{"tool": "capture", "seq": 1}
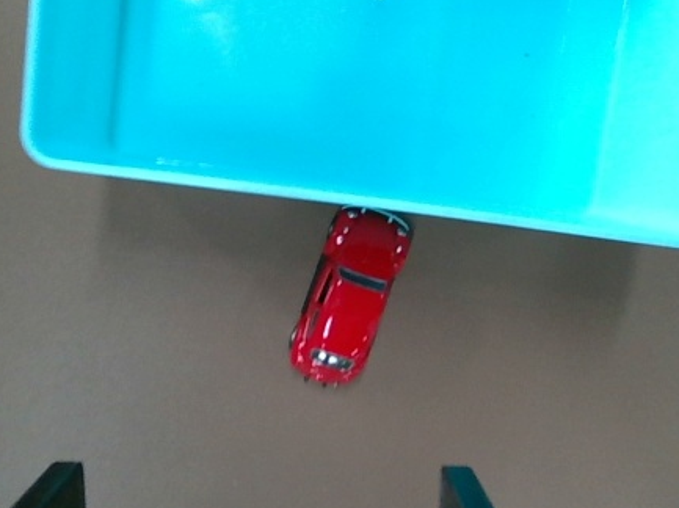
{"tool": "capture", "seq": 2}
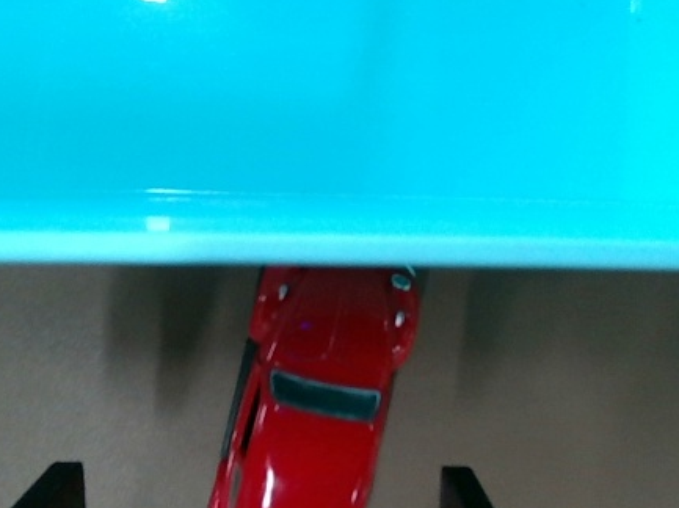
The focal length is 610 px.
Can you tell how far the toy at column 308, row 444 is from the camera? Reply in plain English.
I'd say 14.4cm.
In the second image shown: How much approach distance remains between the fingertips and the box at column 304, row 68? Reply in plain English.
2.0cm.
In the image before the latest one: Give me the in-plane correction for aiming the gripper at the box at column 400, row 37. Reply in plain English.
The move is 6.5cm right and 16.4cm up.
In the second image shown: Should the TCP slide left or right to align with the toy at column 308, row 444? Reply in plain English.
That's right.
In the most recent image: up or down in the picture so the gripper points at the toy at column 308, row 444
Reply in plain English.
Up from the camera's view.
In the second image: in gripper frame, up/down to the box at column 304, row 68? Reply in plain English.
Just 11.2cm up.
